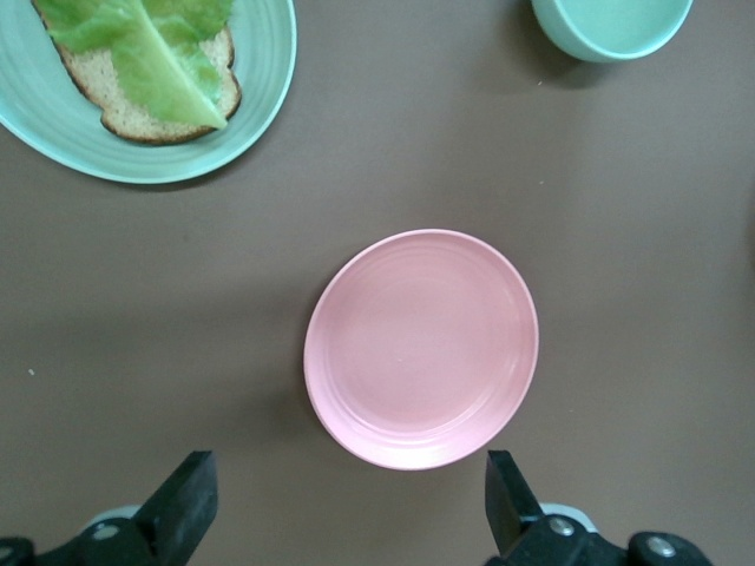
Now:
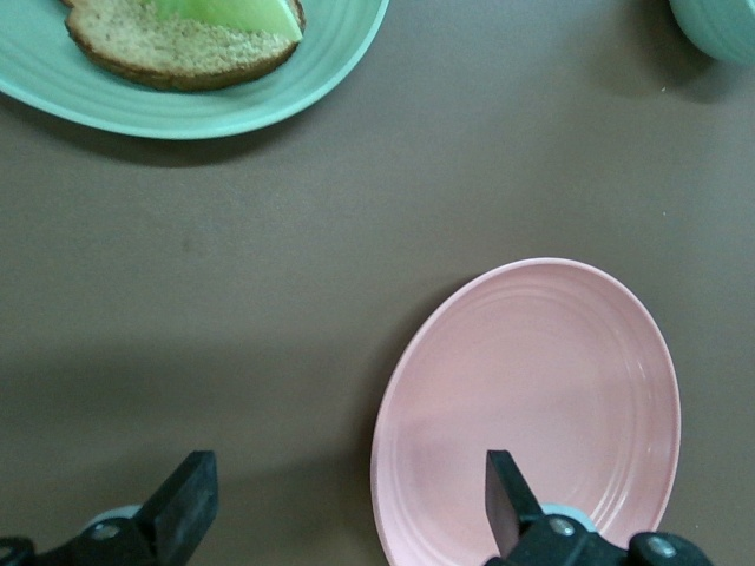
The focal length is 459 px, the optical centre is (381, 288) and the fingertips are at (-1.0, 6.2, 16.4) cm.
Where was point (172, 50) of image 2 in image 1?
[161, 124]
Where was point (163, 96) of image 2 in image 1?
[160, 148]
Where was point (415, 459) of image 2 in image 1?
[342, 362]
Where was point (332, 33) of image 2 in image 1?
[262, 89]
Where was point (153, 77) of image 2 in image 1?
[152, 142]
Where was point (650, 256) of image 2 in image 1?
[529, 216]
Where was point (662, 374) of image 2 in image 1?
[525, 307]
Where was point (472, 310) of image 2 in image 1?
[376, 265]
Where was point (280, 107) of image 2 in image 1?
[231, 150]
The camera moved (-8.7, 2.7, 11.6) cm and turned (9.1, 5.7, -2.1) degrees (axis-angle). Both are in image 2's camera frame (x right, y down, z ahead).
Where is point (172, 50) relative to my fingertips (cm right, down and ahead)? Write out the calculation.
Match in image 1: (161, 124)
Lens distortion: small
Corrected for the turn = (161, 124) rotated by (-9.1, -5.7, 2.1) degrees = (119, 187)
Disparity in y = 187 − 50 = 137 px
Pixels from centre = 187 − 288 = -101 px
Depth = (focal length × move down − pixels from centre × move ahead) ÷ disparity = (459 × 2.7 − (-101) × 11.6) ÷ 137 = (1239.3 − (-1171.6)) ÷ 137 = 2410.9 ÷ 137 = 17.6 cm
Right of the camera ≈ -8.1 cm
Down from the camera ≈ -9.3 cm
Offset = (right, down, depth) − fingertips = (-8.1, -9.3, 17.6) − (-1.0, 6.2, 16.4) = (-7.1, -15.5, 1.2) cm
Is that point where the fingertips would close? no
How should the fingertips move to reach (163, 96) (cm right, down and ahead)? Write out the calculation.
Match in image 1: (160, 148)
Lens distortion: small
Corrected for the turn = (160, 148) rotated by (-9.1, -5.7, 2.1) degrees = (115, 211)
Disparity in y = 211 − 96 = 115 px
Pixels from centre = 211 − 288 = -77 px
Depth = (focal length × move down − pixels from centre × move ahead) ÷ disparity = (459 × 2.7 − (-77) × 11.6) ÷ 115 = (1239.3 − (-893.2)) ÷ 115 = 2132.5 ÷ 115 = 18.5 cm
Right of the camera = (x − centre x) × depth ÷ focal length = (163 − 381) × 18.5 ÷ 459 = -8.8 cm
Down from the camera = (y − centre y) × depth ÷ focal length = (96 − 288) × 18.5 ÷ 459 = -7.7 cm
Offset = (right, down, depth) − fingertips = (-8.8, -7.7, 18.5) − (-1.0, 6.2, 16.4) = (-7.8, -13.9, 2.1) cm
Is that point where the fingertips would close? no
